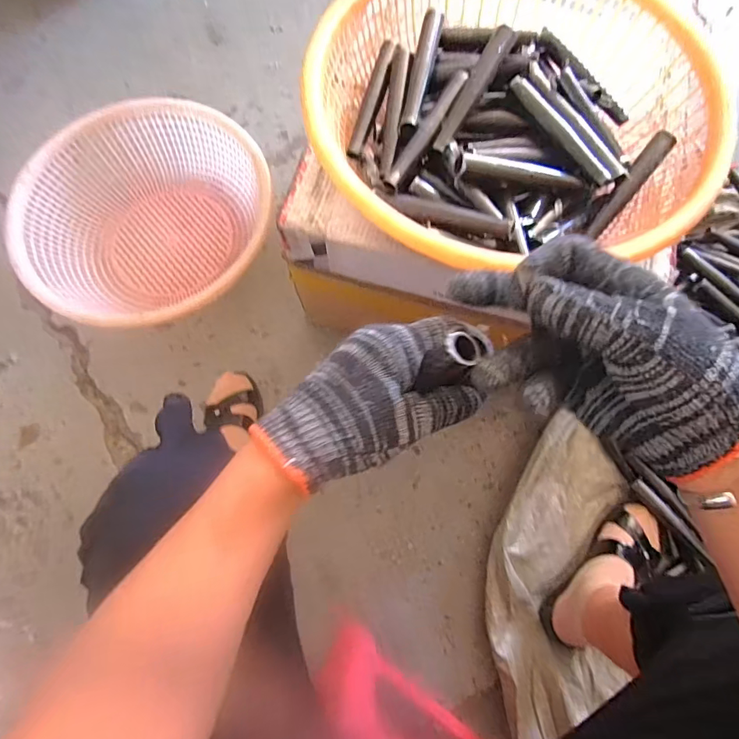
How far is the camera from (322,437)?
0.24m

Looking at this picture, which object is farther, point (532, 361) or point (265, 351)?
point (265, 351)

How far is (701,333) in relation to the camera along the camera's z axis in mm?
207

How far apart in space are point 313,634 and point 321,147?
62.6 cm

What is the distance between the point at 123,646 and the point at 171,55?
1.12 meters

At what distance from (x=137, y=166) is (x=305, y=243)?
49.0cm

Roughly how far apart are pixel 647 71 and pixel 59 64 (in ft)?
3.63

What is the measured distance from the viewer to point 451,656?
2.224 ft

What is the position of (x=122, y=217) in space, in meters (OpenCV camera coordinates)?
(-0.453, -0.282, 0.852)

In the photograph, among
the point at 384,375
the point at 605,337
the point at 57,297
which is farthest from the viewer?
the point at 57,297

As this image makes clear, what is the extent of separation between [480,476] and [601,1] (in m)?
0.64

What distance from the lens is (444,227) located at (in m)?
0.45

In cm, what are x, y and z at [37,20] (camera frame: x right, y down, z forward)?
(-72.9, -76.9, 99.6)

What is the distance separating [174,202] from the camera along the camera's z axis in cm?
85.6

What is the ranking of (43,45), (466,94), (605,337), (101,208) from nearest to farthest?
(605,337) < (466,94) < (101,208) < (43,45)

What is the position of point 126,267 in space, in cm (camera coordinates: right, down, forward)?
(-43.2, -18.4, 83.2)

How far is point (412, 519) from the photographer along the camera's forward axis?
0.73 m

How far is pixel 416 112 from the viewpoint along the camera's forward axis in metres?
0.47

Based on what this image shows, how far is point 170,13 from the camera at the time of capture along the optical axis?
38.46 inches

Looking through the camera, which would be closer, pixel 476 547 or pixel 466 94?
pixel 466 94

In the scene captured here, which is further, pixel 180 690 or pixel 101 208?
pixel 101 208

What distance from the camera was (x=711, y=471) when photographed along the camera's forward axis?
0.22 metres

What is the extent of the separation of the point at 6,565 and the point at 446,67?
0.89 meters
